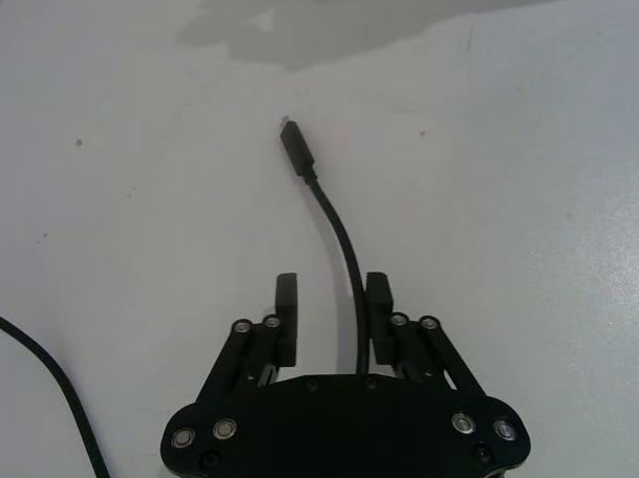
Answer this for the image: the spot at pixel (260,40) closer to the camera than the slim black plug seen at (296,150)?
No.

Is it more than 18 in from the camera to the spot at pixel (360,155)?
No.

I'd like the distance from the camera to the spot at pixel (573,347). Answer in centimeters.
15.9 cm.

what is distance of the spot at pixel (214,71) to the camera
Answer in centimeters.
24.8 cm.

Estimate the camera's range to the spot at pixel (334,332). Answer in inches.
6.9 in.

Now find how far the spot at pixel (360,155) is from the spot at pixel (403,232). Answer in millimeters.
47 mm.

